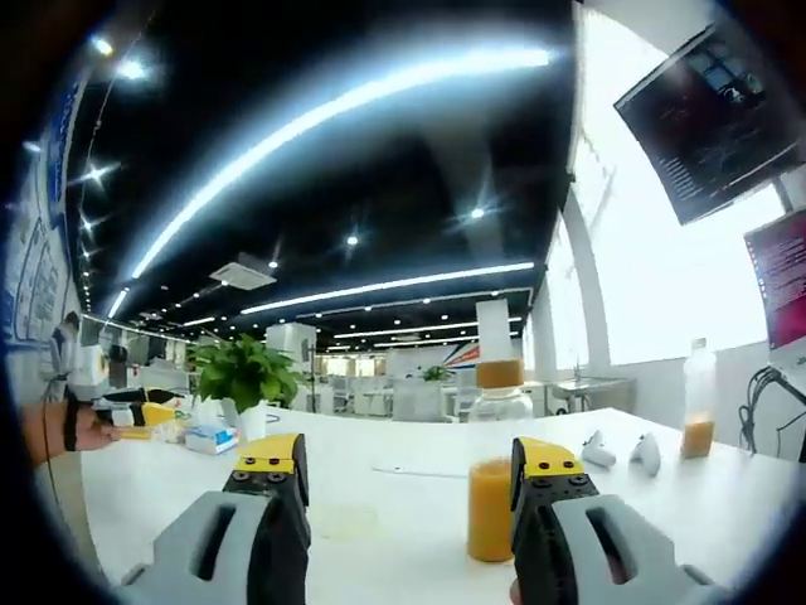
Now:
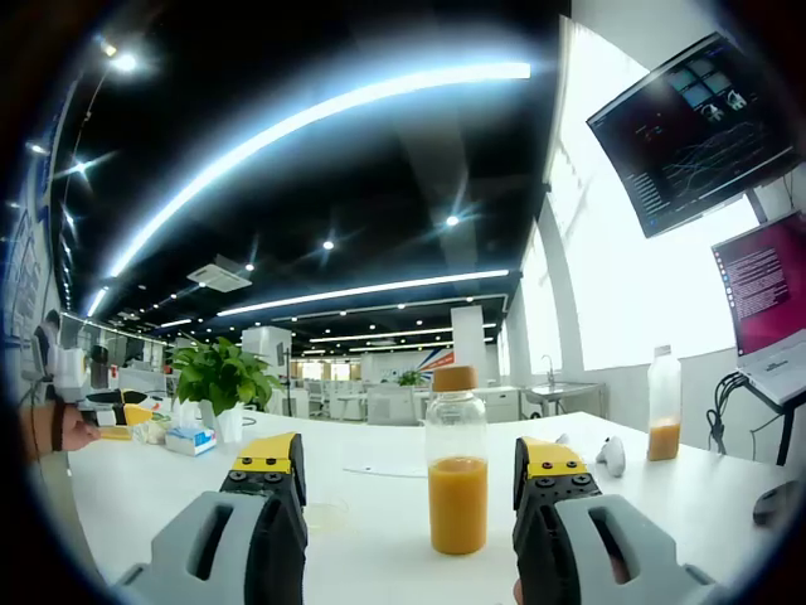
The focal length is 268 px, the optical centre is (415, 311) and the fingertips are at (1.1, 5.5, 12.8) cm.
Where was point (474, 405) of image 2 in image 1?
[520, 402]
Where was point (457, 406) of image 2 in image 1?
[499, 403]
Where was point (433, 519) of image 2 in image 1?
[471, 524]
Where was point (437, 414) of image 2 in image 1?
[476, 411]
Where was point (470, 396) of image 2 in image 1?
[517, 393]
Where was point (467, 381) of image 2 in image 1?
[514, 377]
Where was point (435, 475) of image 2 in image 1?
[474, 475]
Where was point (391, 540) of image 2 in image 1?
[418, 544]
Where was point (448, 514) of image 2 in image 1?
[488, 519]
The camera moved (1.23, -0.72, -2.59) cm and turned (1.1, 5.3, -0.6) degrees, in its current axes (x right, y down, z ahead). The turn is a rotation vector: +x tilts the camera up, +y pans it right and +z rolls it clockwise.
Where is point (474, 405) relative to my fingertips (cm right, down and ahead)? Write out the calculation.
Match in image 1: (520, 402)
Lens distortion: too large to triangulate
Estimated depth ~ 25.8 cm
Right of the camera ~ 6.0 cm
Down from the camera ~ 9.6 cm
From the fingertips = (right, down, depth) - fingertips = (6.0, 9.6, 25.8) - (1.1, 5.5, 12.8) = (4.9, 4.1, 13.0) cm
Between the fingers? no
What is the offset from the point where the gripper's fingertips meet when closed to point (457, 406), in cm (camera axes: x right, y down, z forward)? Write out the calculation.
Match in image 1: (499, 403)
Lens distortion: too large to triangulate
Estimated depth ~ 25.6 cm
Right of the camera ~ 4.3 cm
Down from the camera ~ 9.6 cm
From the fingertips = (right, down, depth) - fingertips = (4.3, 9.6, 25.6) - (1.1, 5.5, 12.8) = (3.2, 4.1, 12.8) cm
Between the fingers? no
